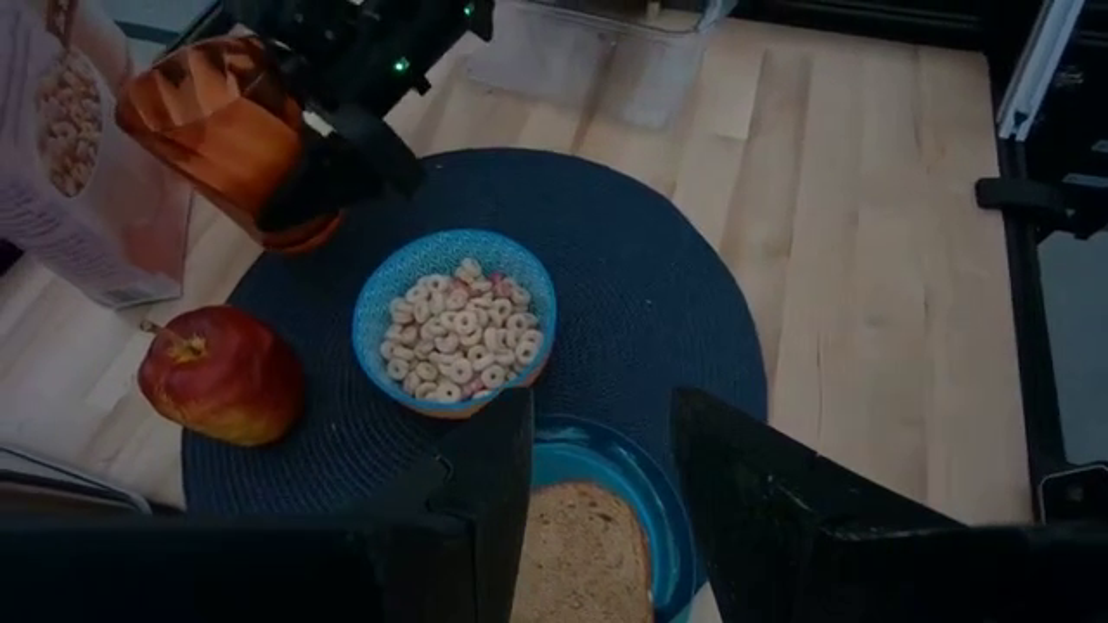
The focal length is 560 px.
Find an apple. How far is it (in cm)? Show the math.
Location: (220, 374)
Edges: (201, 433), (254, 316)
Apparent span = sqrt((254 - 201)**2 + (433 - 316)**2) = 128 px
Real span ~ 6.8 cm
Distance from the camera = focal length * real span / apparent span = 560 * 6.8 / 128 = 29.8 cm
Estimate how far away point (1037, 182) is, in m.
0.43
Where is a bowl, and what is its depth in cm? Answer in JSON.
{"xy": [457, 322], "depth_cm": 33.5}
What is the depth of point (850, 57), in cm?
51.8
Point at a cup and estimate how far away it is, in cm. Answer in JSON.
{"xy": [215, 125], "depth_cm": 31.1}
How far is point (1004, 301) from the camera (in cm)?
38.7
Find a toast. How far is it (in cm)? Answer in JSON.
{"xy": [582, 554], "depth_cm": 30.7}
